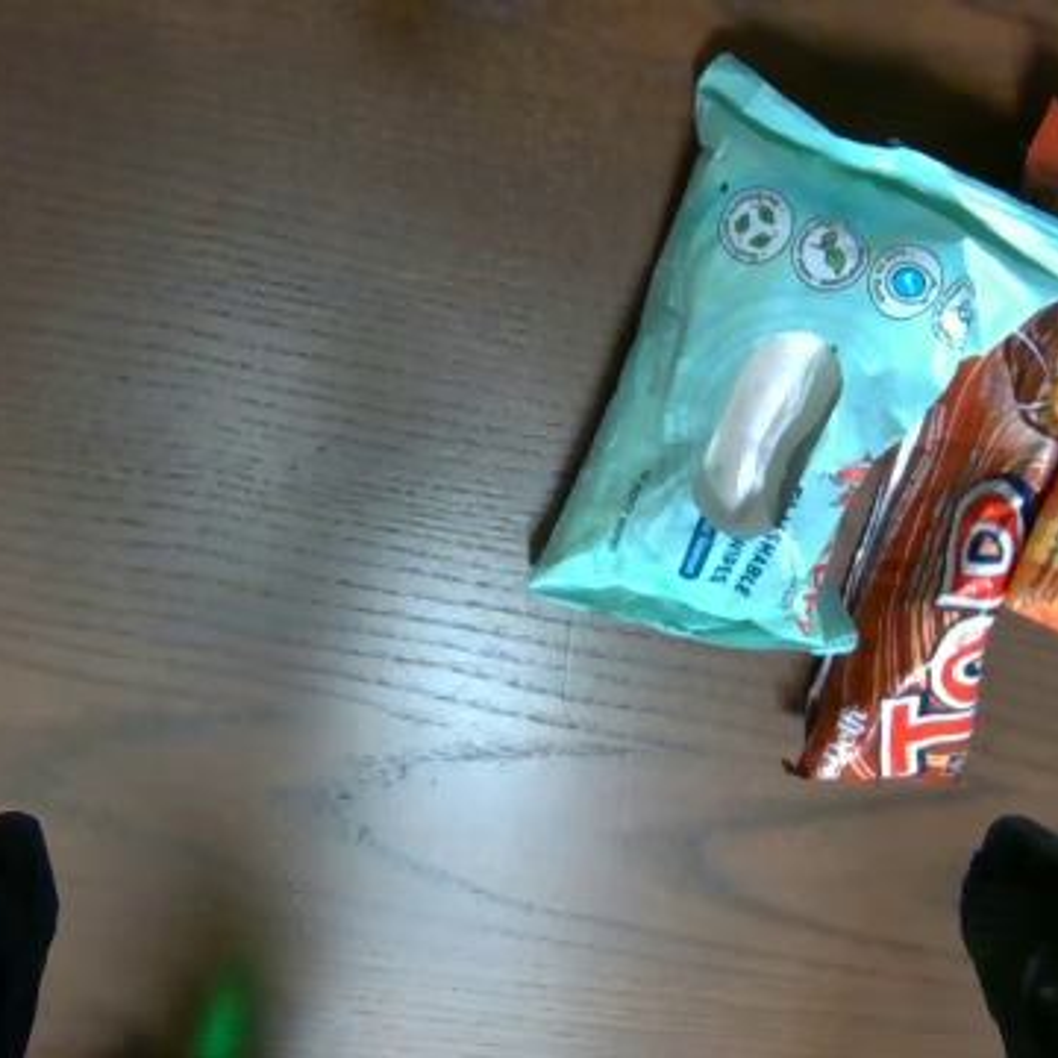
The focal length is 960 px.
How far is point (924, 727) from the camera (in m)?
0.24
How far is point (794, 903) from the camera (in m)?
0.32
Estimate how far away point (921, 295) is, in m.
0.18
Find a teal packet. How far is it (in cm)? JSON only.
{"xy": [856, 265], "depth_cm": 17.9}
